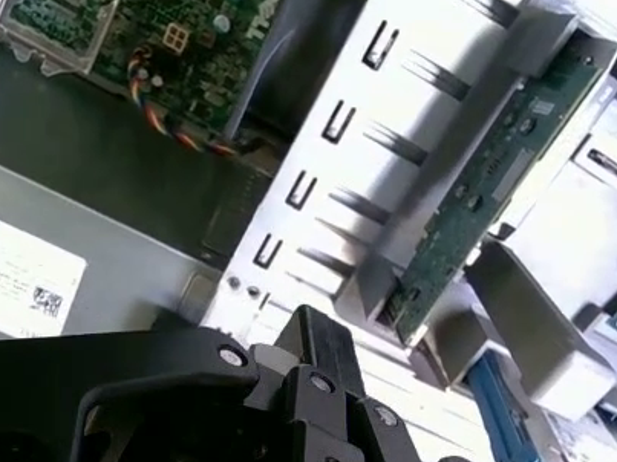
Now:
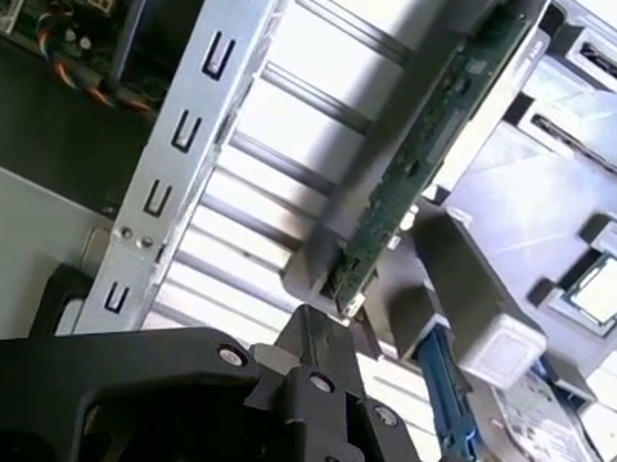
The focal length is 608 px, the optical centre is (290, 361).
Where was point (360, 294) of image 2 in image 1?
[424, 325]
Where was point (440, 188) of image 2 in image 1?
[504, 224]
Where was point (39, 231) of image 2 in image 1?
[141, 277]
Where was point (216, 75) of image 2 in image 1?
[335, 140]
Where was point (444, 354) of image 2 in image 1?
[498, 379]
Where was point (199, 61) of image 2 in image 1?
[320, 127]
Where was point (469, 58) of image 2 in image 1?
[532, 97]
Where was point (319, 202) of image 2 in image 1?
[373, 230]
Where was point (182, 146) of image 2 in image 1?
[296, 203]
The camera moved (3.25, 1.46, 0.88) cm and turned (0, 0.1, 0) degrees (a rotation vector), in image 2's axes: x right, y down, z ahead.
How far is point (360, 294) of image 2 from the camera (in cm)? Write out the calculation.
Match in image 1: (424, 325)
Lens distortion: small
Corrected for the turn = (424, 325) rotated by (0, -0.1, 0) degrees = (423, 325)
Parallax in x = 423 - 360 = 63 px
Pixels from centre = 423 - 290 = 133 px
Depth = (focal length * move right - pixels from centre * move ahead) / parallax = (608 * 3.25 - 133 * 0.88) / 63 = (1976 - 117.04) / 63 = 1858.96 / 63 = 29.5 cm
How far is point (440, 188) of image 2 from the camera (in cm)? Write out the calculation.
Match in image 1: (504, 224)
Lens distortion: small
Corrected for the turn = (504, 224) rotated by (0, -0.1, 0) degrees = (503, 224)
Parallax in x = 503 - 440 = 63 px
Pixels from centre = 503 - 290 = 213 px
Depth = (focal length * move right - pixels from centre * move ahead) / parallax = (608 * 3.25 - 213 * 0.88) / 63 = (1976 - 187.44) / 63 = 1788.56 / 63 = 28.4 cm
